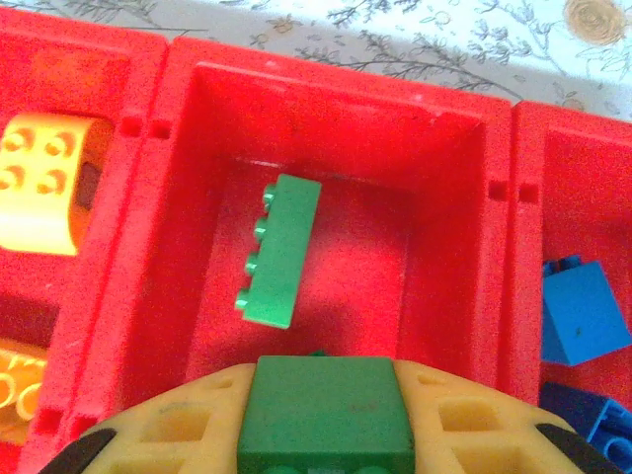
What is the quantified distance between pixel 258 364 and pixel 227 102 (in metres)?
0.102

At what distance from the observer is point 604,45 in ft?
0.772

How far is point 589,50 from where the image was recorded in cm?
23.4

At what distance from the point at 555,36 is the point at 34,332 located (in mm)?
329

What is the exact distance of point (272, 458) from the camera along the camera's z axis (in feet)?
0.207

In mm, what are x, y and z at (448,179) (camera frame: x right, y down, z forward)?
(53, -23, 157)

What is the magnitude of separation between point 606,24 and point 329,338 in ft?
0.845

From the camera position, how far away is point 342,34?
22.4 centimetres

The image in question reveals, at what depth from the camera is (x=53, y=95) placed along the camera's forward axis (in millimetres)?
159

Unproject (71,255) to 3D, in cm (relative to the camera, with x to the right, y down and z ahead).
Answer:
(-11.9, 0.9, 18.4)

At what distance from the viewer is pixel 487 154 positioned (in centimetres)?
12.9

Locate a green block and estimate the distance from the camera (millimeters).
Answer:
(325, 407), 72 millimeters

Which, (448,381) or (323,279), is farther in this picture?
(323,279)

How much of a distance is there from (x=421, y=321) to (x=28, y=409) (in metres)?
0.163

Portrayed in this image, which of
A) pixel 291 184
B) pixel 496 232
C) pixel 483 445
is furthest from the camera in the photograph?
pixel 291 184

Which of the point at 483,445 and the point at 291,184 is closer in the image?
the point at 483,445

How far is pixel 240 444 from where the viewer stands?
6.4cm

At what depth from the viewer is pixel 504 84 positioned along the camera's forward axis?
22.5cm
